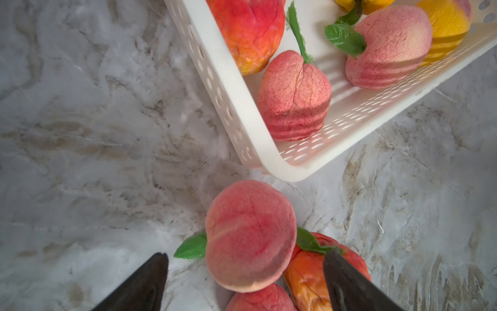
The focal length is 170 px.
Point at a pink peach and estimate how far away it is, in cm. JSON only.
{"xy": [250, 234], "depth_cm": 9.4}
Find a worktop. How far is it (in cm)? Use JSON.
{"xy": [94, 134], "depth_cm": 13.1}
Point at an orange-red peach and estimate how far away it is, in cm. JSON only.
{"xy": [303, 280], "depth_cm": 12.5}
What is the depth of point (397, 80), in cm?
18.1
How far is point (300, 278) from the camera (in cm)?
12.6
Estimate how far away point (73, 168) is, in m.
0.126
